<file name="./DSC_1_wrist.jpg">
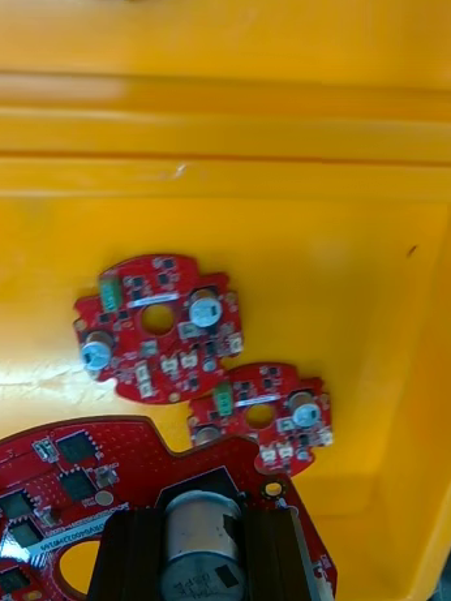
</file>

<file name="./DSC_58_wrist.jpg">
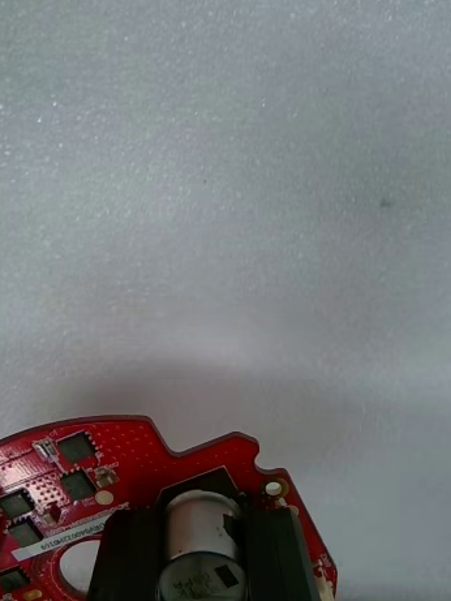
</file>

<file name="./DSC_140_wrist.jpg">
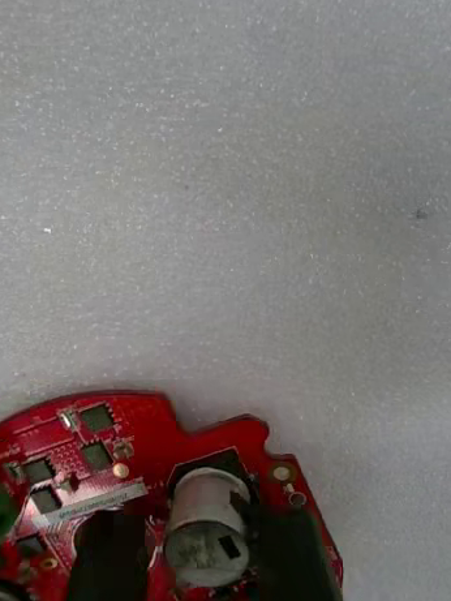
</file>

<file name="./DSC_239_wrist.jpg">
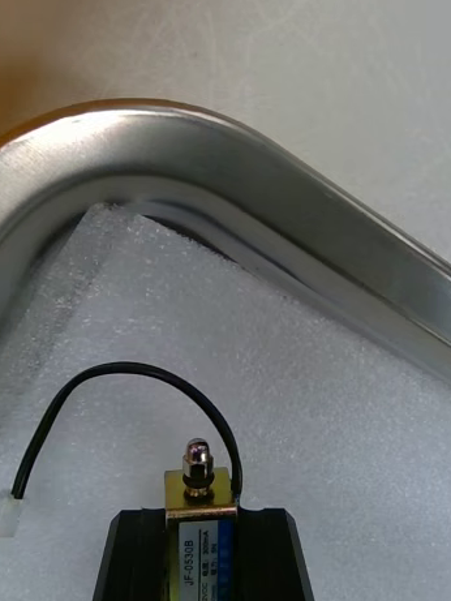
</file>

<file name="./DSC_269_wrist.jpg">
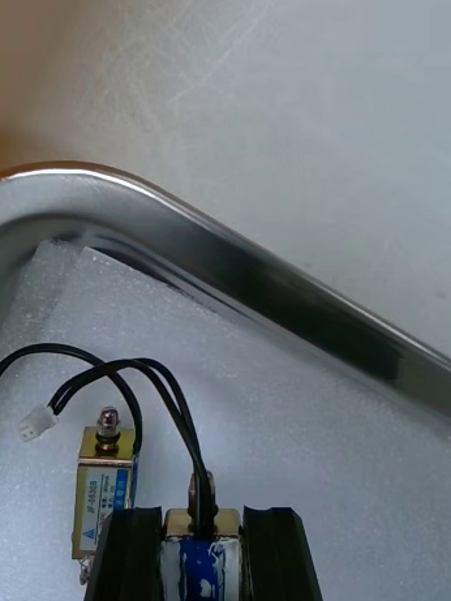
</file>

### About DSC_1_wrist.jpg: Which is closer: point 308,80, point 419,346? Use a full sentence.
Of point 308,80 and point 419,346, the camera is closer to point 308,80.

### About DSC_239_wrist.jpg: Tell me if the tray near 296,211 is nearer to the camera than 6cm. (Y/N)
N

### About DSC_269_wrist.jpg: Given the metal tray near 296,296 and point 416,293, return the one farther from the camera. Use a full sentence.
Given the metal tray near 296,296 and point 416,293, the farther one from the lens is point 416,293.

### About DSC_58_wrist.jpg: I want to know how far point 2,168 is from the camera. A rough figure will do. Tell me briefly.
The range from the camera to point 2,168 is 11cm.

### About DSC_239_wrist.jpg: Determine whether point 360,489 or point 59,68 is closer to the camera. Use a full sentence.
Of point 360,489 and point 59,68, nearest the camera position is point 59,68.

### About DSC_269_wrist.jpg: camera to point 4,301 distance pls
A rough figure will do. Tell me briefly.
From the lens, point 4,301 is about 13cm away.

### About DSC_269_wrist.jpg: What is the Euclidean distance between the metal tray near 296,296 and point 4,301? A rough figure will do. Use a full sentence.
Between the metal tray near 296,296 and point 4,301, the distance is 7cm.

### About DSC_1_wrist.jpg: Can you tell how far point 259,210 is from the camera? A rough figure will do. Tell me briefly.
The scene depth at point 259,210 is 27cm.

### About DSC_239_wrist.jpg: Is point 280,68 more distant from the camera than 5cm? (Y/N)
Y

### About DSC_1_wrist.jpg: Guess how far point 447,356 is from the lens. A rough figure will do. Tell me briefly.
In camera coordinates, point 447,356 has a depth of 29cm.

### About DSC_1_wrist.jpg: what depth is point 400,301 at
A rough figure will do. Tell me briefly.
Point 400,301 appears at a camera distance of 31cm.

